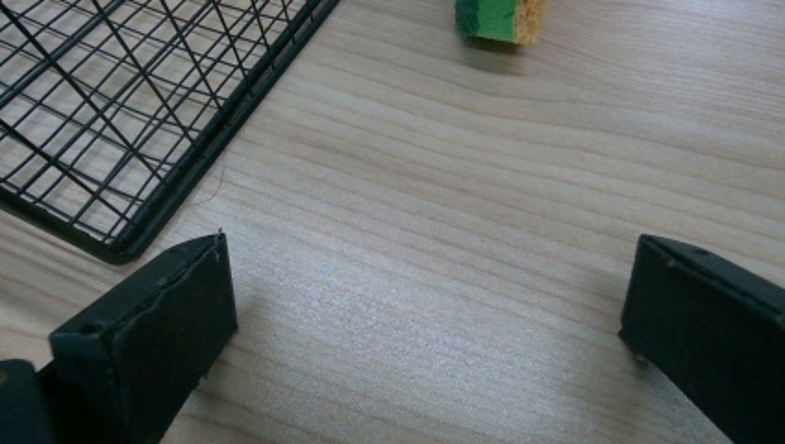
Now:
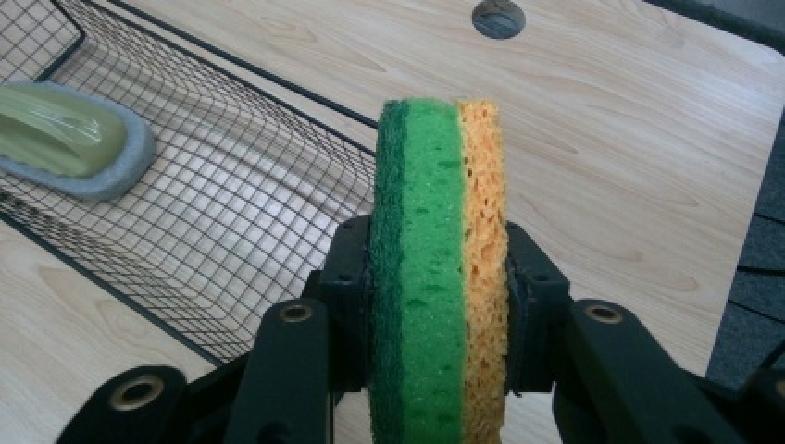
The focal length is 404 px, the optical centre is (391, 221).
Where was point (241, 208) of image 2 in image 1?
out of view
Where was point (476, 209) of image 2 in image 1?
moved
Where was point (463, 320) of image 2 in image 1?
moved
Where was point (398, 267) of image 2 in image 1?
moved
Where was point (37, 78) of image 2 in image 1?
out of view
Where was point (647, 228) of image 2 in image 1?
out of view
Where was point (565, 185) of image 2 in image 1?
out of view
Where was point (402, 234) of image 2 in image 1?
moved
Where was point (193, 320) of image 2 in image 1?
out of view
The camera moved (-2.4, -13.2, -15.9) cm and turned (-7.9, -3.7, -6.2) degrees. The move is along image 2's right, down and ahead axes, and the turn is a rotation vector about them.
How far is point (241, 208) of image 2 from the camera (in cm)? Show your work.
Match in image 1: out of view, so can't triangulate
Depth by eye ≈ 31.1 cm
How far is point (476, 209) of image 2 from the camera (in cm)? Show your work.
Match in image 1: it moved, so can't triangulate
Depth by eye ≈ 7.7 cm
